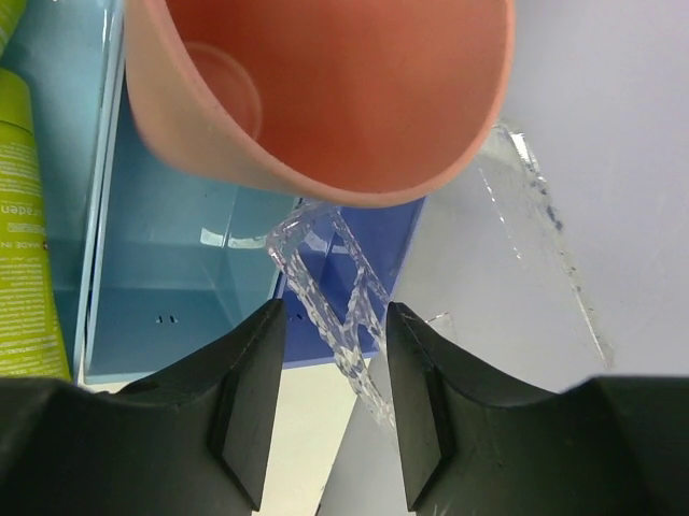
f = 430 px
The spot at pixel x=388, y=176 lies at roughly 111 millimeters from the camera.
The picture puts the spot at pixel x=128, y=192 at a depth of 212 millimeters.
Between the spot at pixel x=581, y=87 and the spot at pixel x=379, y=452, the one more in the foreground is the spot at pixel x=581, y=87.
The front-to-back separation from the spot at pixel x=368, y=84 back to the spot at pixel x=293, y=445 is 233 millimeters.
The vector from the spot at pixel x=368, y=84 to the spot at pixel x=581, y=87 has a length of 202 millimeters.
The 3D distance between the spot at pixel x=388, y=176 and the spot at pixel x=379, y=452 comes to 375 millimeters.
